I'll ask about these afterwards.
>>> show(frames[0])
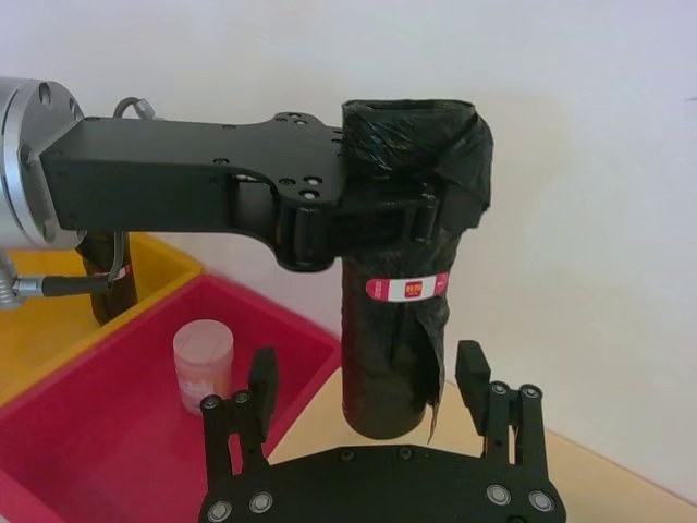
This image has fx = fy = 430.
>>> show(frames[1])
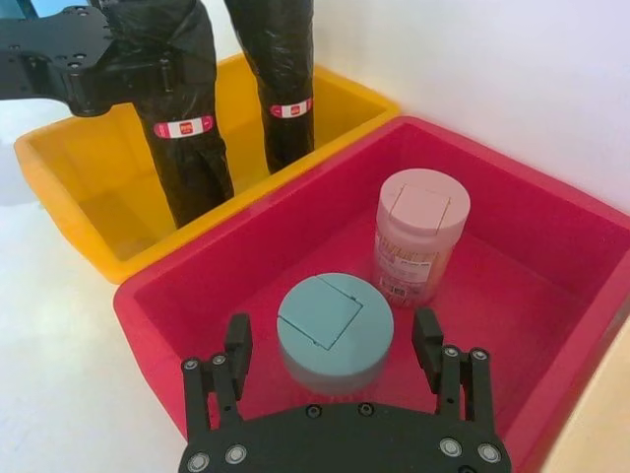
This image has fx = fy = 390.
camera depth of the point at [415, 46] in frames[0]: 10.6 inches
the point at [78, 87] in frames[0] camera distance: 16.9 inches
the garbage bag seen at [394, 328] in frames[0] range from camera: 7.0 inches
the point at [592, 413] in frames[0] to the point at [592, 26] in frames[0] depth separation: 4.4 inches
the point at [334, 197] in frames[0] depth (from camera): 4.9 inches
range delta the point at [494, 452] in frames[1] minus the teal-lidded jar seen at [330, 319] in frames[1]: -2.5 inches
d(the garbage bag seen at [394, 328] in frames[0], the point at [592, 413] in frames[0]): 9.9 inches
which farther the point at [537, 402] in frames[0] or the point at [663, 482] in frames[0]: The point at [663, 482] in frames[0]
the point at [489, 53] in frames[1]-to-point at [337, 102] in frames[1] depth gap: 3.7 inches
